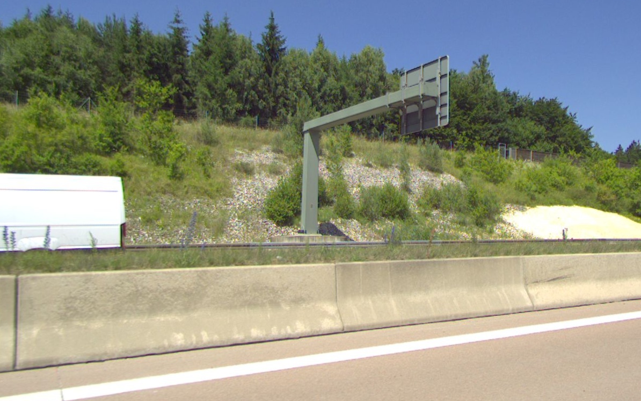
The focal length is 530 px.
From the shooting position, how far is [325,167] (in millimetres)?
45288

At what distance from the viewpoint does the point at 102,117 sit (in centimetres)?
3730

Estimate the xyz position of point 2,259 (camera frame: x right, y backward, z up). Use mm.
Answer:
(-3318, -5603, -597)

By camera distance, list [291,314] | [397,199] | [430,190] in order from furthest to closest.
[430,190]
[397,199]
[291,314]

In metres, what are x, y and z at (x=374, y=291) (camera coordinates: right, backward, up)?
(0.73, -7.04, -1.17)

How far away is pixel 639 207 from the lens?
54.0 metres

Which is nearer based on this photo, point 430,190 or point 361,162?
point 430,190

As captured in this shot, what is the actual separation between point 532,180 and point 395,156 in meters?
14.4

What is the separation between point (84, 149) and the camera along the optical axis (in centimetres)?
3248

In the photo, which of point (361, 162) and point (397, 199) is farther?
point (361, 162)

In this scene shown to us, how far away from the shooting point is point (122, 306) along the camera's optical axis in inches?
216

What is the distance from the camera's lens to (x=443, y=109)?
22833mm

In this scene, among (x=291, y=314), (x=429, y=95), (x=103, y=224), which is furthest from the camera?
(x=429, y=95)

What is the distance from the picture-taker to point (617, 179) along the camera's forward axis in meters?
56.0

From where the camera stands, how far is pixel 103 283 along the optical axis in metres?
5.42

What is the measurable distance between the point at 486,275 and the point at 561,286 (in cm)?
168

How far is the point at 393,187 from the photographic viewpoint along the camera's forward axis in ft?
129

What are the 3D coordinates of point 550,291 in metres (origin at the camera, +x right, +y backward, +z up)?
(3.79, -8.58, -1.44)

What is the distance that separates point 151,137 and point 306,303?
111 ft

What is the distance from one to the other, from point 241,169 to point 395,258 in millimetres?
33760

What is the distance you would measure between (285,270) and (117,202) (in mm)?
8768

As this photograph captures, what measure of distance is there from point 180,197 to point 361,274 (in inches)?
348

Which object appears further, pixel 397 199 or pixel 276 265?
pixel 397 199
